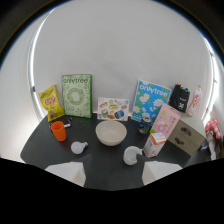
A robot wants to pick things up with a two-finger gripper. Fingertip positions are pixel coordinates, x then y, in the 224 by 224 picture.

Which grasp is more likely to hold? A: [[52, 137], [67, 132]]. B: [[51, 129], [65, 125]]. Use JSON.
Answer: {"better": "B", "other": "slips"}

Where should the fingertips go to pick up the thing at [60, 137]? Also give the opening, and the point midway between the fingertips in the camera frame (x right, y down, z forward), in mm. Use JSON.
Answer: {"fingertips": [[51, 133], [65, 126]], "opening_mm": 90, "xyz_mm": [-279, 92, 391]}

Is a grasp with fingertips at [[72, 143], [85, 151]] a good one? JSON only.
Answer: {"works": true}

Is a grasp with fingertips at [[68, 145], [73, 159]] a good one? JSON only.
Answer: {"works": false, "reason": "slips"}

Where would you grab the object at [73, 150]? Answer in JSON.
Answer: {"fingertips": [[69, 149], [87, 147]]}

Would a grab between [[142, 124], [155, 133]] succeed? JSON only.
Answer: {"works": false, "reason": "finger_hits_object"}

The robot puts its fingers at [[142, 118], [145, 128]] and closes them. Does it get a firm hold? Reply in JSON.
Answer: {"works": true}

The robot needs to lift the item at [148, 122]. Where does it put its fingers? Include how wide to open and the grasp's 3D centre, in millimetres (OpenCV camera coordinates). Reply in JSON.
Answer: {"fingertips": [[138, 120], [152, 126]], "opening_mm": 84, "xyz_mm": [188, 62, 466]}

